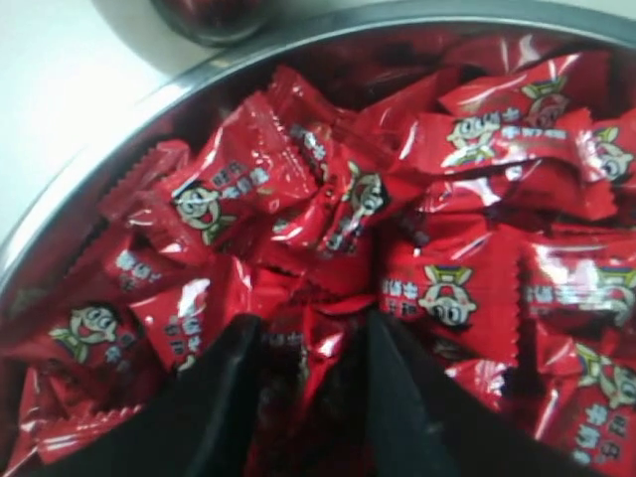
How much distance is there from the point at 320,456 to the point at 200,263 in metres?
0.056

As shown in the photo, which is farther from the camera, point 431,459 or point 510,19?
point 510,19

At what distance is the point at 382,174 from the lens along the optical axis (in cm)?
11.9

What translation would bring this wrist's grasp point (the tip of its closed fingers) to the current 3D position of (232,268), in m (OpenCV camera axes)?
(-0.021, -0.019, 0.006)

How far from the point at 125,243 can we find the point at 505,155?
0.102 m

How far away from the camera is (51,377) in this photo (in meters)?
0.121

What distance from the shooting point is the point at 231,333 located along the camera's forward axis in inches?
4.02

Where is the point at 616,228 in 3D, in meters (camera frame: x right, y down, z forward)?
(0.070, 0.003, 0.115)

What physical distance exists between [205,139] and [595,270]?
4.07 inches

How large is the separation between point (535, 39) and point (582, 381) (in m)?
0.083

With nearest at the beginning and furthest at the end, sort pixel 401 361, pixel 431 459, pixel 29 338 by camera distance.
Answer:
1. pixel 431 459
2. pixel 401 361
3. pixel 29 338

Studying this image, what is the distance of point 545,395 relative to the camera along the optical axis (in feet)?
0.337

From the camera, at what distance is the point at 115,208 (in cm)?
13.5

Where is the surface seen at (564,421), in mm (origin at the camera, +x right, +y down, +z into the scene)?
(51, 42, 101)

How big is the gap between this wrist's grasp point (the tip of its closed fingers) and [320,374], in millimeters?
10

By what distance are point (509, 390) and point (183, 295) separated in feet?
0.266

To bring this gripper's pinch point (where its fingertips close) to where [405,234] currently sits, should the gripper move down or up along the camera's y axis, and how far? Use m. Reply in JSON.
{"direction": "up", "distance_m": 0.027}

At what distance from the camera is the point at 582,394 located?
0.102 metres

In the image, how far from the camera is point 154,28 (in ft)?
0.458

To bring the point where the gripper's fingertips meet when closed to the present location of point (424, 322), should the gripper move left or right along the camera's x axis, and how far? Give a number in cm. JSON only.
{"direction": "right", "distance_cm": 2.6}

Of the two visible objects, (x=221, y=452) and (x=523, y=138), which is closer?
(x=221, y=452)

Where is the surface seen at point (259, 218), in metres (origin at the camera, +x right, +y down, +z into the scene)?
(-0.015, 0.000, 0.128)

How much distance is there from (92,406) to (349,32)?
117 mm

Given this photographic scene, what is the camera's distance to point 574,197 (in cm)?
11.7

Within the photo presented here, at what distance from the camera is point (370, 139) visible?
124 millimetres

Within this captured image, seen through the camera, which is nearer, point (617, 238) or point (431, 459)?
point (431, 459)

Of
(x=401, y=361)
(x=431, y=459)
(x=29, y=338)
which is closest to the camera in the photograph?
(x=431, y=459)
